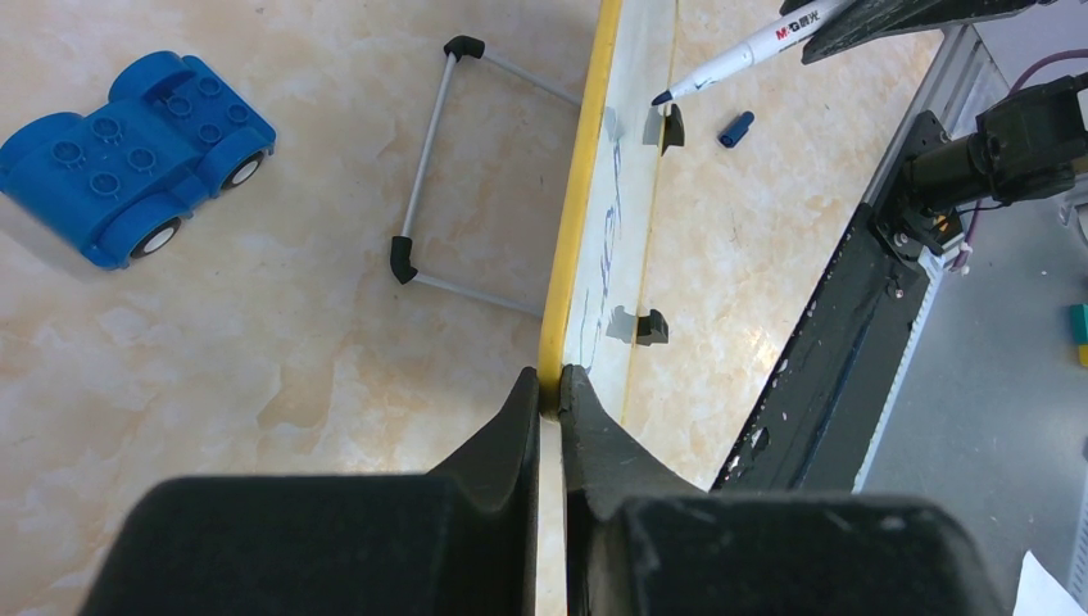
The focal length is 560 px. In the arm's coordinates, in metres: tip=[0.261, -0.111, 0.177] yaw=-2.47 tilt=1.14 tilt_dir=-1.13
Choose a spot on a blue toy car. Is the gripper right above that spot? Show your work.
Blue toy car: pixel (110, 172)
Going straight down, the gripper lands at: (415, 403)
Error right in the picture: about -0.134 m
Error up in the picture: about 0.082 m
Picture right, in the arm's axes = (cos(yaw), sin(yaw)) = (cos(-2.47), sin(-2.47)) = (-0.783, -0.622)
Picture up, in the arm's axes = (-sin(yaw), cos(yaw)) = (0.622, -0.783)
Move = error right * picture right + error up * picture up = -0.134 * (-0.783, -0.622) + 0.082 * (0.622, -0.783) = (0.156, 0.019) m
New position = tip + move = (0.261, -0.111) + (0.156, 0.019) = (0.417, -0.092) m
Length of the move = sqrt(0.156^2 + 0.019^2) = 0.157 m
Lined up (within 0.02 m)? 0.157 >= 0.02, so no
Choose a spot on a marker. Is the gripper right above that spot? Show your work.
Marker: pixel (790, 31)
Going straight down, the gripper lands at: (415, 403)
Error right in the picture: about 0.075 m
Error up in the picture: about 0.117 m
Picture right, in the arm's axes = (cos(yaw), sin(yaw)) = (cos(-2.47), sin(-2.47)) = (-0.783, -0.622)
Picture up, in the arm's axes = (-sin(yaw), cos(yaw)) = (0.622, -0.783)
Move = error right * picture right + error up * picture up = 0.075 * (-0.783, -0.622) + 0.117 * (0.622, -0.783) = (0.014, -0.138) m
New position = tip + move = (0.261, -0.111) + (0.014, -0.138) = (0.275, -0.249) m
Length of the move = sqrt(0.014^2 + (-0.138)^2) = 0.139 m
Lined up (within 0.02 m)? 0.139 >= 0.02, so no
